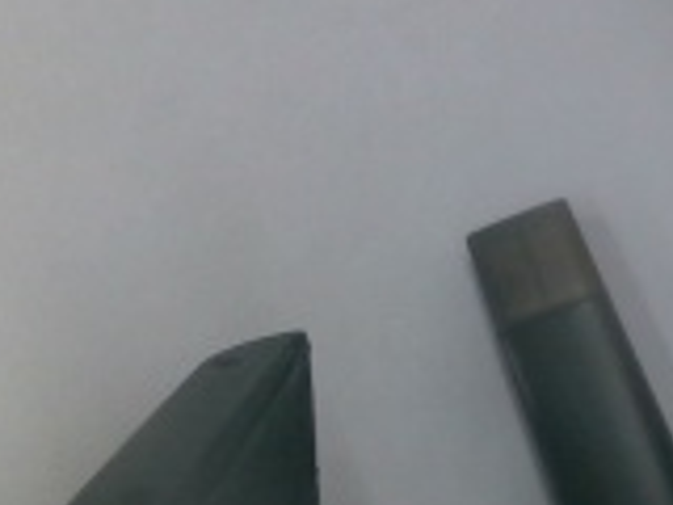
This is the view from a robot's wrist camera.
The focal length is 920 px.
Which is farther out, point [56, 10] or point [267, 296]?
Point [56, 10]
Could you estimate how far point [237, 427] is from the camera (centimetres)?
8.0 cm
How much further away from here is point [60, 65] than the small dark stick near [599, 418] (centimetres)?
5.9 cm
